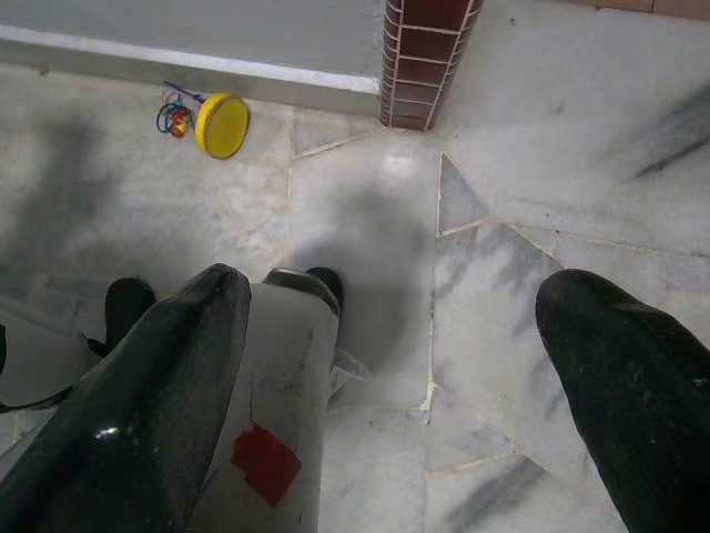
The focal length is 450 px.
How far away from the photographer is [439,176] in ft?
2.089

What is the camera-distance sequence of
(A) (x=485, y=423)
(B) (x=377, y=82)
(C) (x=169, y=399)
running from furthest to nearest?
(A) (x=485, y=423)
(B) (x=377, y=82)
(C) (x=169, y=399)

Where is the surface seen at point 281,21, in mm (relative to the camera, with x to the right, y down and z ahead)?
(-75, -239, 445)

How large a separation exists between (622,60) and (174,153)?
2.109ft

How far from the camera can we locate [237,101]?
0.600m

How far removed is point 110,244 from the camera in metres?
0.652

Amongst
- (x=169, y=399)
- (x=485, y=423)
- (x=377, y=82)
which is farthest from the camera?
(x=485, y=423)

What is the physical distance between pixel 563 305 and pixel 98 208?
27.64 inches

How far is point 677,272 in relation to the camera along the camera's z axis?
0.619 metres

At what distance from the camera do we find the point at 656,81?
61.4 cm

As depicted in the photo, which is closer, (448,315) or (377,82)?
(377,82)

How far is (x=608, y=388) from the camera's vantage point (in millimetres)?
75

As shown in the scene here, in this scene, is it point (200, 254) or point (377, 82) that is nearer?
point (377, 82)

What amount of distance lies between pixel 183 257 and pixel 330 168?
24.7 centimetres

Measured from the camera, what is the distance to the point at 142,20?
48.5cm

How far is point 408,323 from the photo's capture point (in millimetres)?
638

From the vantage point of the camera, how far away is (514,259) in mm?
635

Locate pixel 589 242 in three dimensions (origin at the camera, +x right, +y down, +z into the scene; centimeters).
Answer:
(32.7, -2.6, 62.7)

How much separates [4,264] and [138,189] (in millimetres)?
223

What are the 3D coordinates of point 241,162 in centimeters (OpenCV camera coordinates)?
(-16.6, -14.2, 64.7)

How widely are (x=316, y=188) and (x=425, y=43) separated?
0.963 ft
